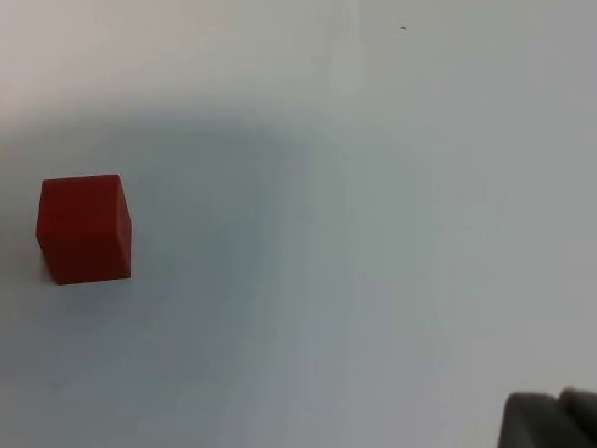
> How far is the spot at (280,413) from where the picture was taken? No need to be exact. Tell me briefly.
About 42 centimetres.
> Is the spot at (385,170) or the spot at (321,328) the nearer one? Tell me briefly.
The spot at (321,328), I think.
> Give the depth of the spot at (138,287) relative to the camera. No need to be exact. Tell me briefly.
Depth: 48 centimetres.
> If you measured from the camera, would the spot at (128,399) or the spot at (264,260) be closer? Answer in a sentence.
The nearer one is the spot at (128,399).
> What depth would a depth sensor at the camera report for the spot at (130,258)? No need to be exact. Tell me briefly.
Somewhere near 50 centimetres.
> Now find how far the spot at (264,260) is from the spot at (138,287). No need to be exact. Answer in a sentence.
My estimate is 9 centimetres.
